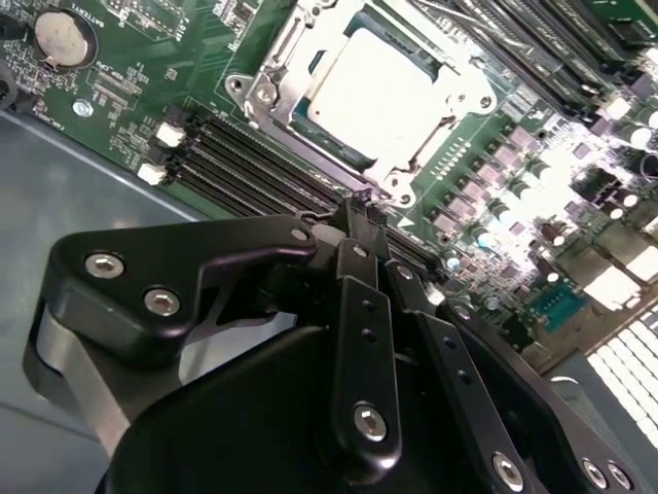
**Question:** What's the distance to pixel (317, 32) from the camera position?
**Answer:** 6 inches

**Question:** Say whether pixel (128, 112) is located less than 6 inches from the camera that shot this. (Y/N)
**Answer:** N

**Question:** How much distance separates the camera from pixel (622, 98)?
**Answer:** 6 inches

**Question:** 6 inches: is pixel (633, 167) farther than that from the camera? (Y/N)
**Answer:** Y

**Question:** So how far away from us is pixel (112, 249) in this picture?
**Answer:** 3 inches

**Question:** From where this photo was taken, how far away is pixel (478, 381)?
**Answer:** 3 inches

